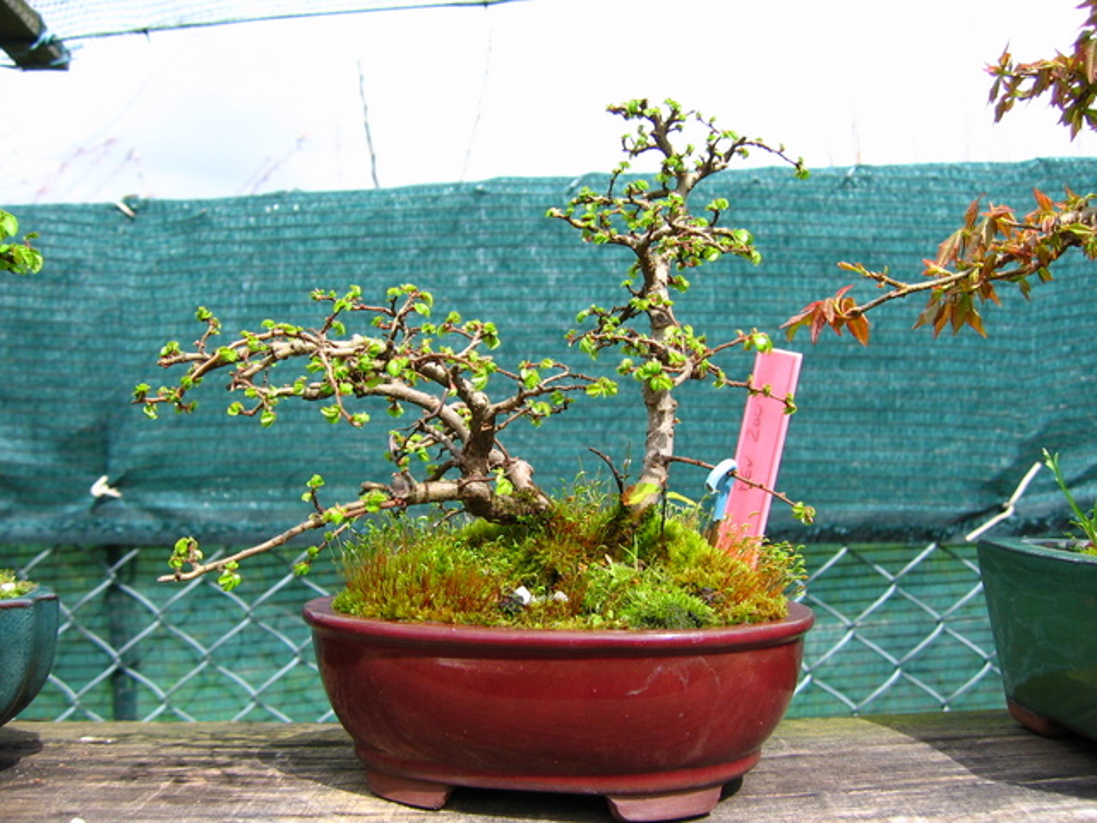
In the real world, the longest dimension of the pot rim at x=559, y=638 is about nineteen centimetres.
The z-distance from the camera to the pot foot at x=408, y=791 is sixty centimetres.
By my estimate, the pot rim at x=559, y=638 is fifty-seven centimetres from the camera.
